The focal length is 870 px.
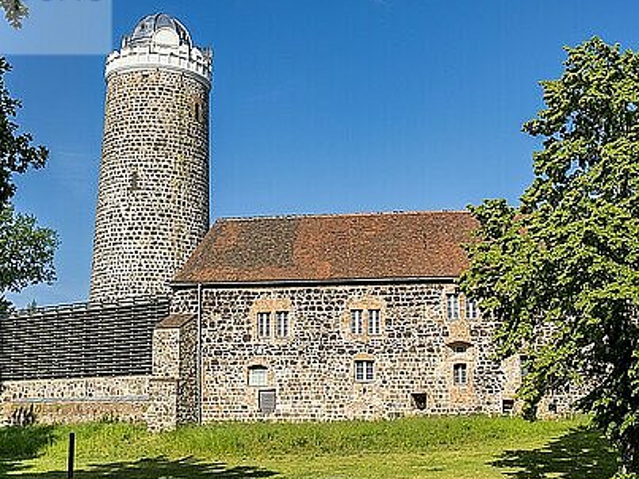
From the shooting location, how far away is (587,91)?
22041mm

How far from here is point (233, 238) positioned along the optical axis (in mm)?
42203

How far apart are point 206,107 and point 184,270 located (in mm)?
14244

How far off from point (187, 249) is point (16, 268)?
1058cm

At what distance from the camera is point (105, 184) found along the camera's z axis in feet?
161

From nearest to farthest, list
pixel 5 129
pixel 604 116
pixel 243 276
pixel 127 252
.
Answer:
pixel 5 129 < pixel 604 116 < pixel 243 276 < pixel 127 252

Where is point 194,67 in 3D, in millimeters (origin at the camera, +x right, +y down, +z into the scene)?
(-7171, -9861, 50273)

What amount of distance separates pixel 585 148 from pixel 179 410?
22.1 metres

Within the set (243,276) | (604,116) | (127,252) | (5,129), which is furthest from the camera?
(127,252)

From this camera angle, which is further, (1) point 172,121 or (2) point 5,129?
(1) point 172,121

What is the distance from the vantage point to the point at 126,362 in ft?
131

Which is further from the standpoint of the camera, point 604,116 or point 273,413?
point 273,413

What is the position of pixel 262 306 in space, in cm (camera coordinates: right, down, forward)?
(-257, 304, 3919)

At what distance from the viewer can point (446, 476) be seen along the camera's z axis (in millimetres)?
25095

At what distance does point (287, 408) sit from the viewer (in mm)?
38314

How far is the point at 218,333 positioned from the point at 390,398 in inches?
327

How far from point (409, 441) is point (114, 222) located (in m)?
22.9

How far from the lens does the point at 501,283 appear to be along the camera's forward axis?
22274mm

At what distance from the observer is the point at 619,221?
19.9 metres

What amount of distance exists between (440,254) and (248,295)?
29.0 ft

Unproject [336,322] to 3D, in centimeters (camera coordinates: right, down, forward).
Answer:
(78, 370, 3853)

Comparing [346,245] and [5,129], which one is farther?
[346,245]

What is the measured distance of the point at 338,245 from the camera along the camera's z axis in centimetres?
4059
